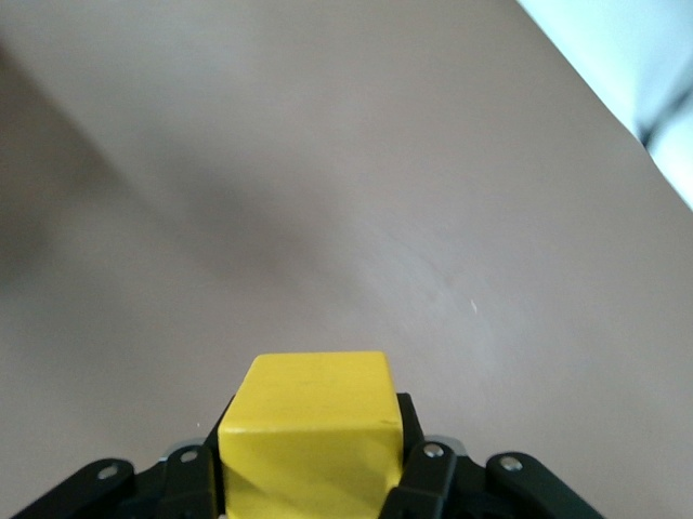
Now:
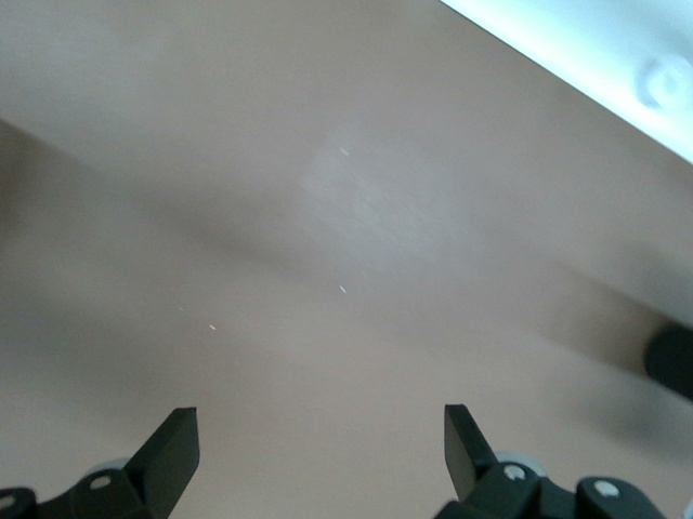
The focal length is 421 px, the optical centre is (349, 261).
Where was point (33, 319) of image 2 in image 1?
[8, 376]
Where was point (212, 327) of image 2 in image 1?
hidden
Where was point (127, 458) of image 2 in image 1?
on the gripper
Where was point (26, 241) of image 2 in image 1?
[39, 280]
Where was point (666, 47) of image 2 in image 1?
out of view
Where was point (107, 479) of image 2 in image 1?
on the gripper
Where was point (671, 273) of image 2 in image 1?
out of view
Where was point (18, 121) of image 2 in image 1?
[89, 137]
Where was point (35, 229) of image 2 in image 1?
[56, 269]
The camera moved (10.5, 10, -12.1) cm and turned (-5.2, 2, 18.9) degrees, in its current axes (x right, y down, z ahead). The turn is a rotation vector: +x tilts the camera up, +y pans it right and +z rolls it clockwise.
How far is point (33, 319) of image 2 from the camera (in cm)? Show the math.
Same point in image 1: (8, 376)
Lens distortion: small
Corrected for the turn = (8, 376) rotated by (5.2, -2, -18.9) degrees = (45, 444)
Disparity in y = 444 − 319 = 125 px
Pixels from centre = 444 − 261 = 183 px
Depth = (focal length × move down − pixels from centre × move ahead) / disparity = (421 × 10 − 183 × (-12.1)) / 125 = (4210 − (-2214.3)) / 125 = 6424.3 / 125 = 51.4 cm
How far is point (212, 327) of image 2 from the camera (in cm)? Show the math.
Same point in image 1: hidden, so can't triangulate
Depth ≈ 53.1 cm
